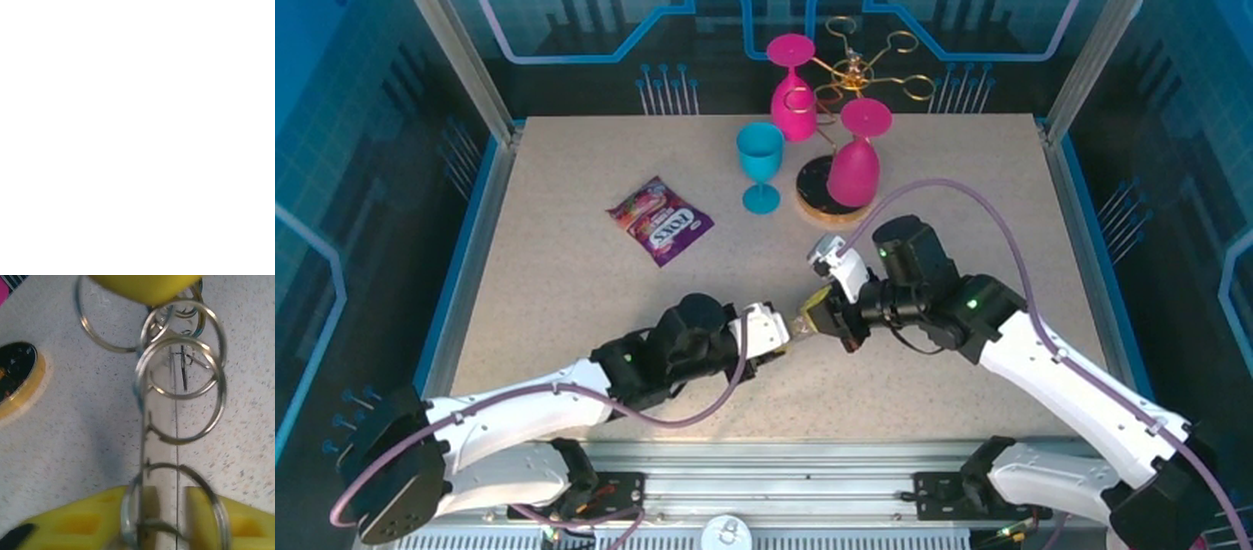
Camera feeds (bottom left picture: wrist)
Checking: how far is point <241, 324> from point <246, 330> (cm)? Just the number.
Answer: 1.4
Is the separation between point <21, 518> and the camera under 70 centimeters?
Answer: Yes.
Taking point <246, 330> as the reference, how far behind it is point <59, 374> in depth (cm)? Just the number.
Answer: 8.0
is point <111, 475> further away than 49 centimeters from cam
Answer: No.
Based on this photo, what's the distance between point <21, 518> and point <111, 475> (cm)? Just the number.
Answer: 11.2
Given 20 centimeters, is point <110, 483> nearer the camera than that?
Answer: No.
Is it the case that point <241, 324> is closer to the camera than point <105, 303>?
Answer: Yes.
